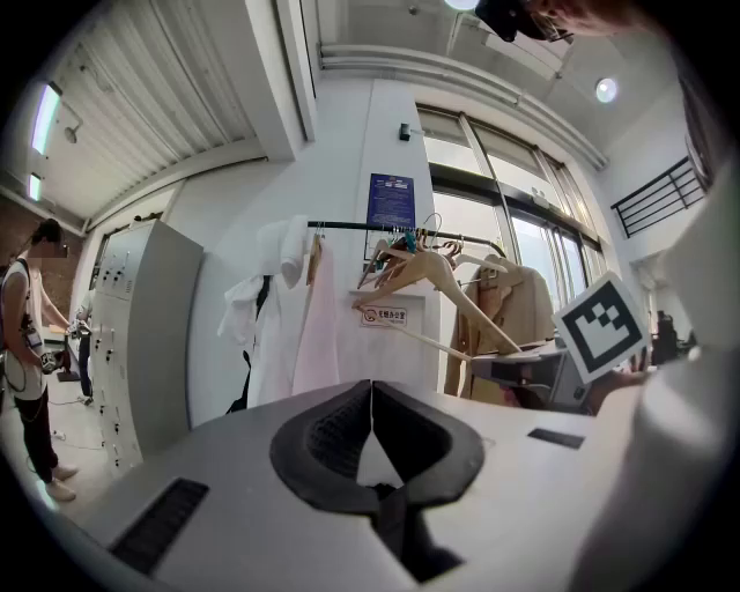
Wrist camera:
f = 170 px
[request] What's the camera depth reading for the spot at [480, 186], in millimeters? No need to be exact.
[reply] It's roughly 1562 millimetres from the lens.
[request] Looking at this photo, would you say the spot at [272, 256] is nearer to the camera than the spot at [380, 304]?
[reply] yep
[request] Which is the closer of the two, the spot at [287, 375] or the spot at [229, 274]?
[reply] That would be the spot at [287, 375].
